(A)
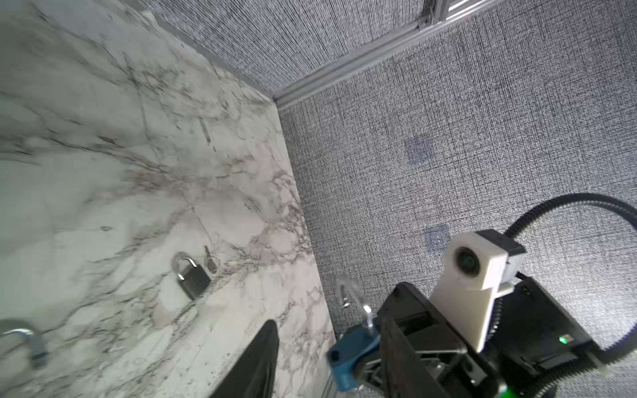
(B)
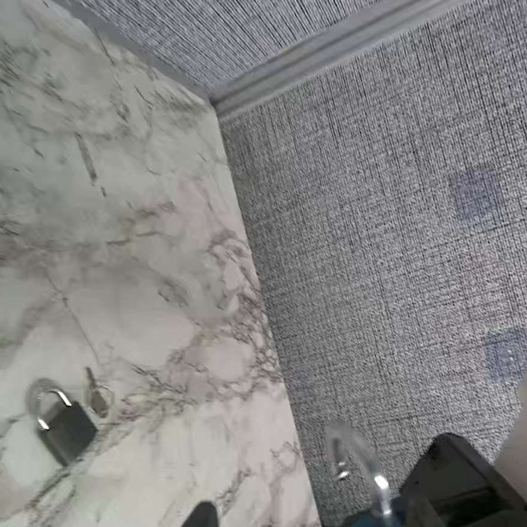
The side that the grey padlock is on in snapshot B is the left.
